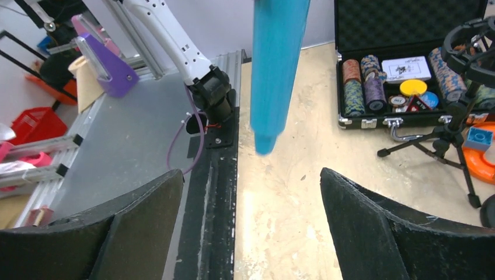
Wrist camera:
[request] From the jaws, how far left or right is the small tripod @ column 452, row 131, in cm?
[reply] Right: 30.7 cm.
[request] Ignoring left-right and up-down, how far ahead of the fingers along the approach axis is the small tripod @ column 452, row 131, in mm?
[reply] Approximately 191 mm.
